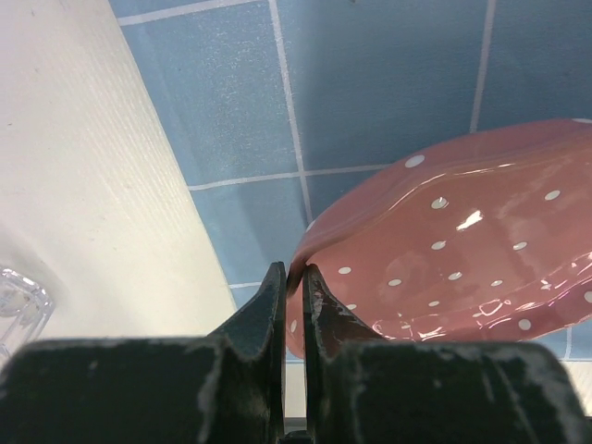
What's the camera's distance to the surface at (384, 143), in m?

0.175m

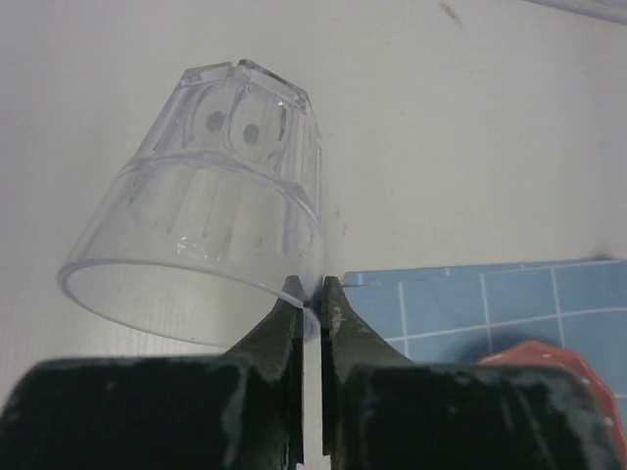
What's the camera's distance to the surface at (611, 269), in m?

0.383m

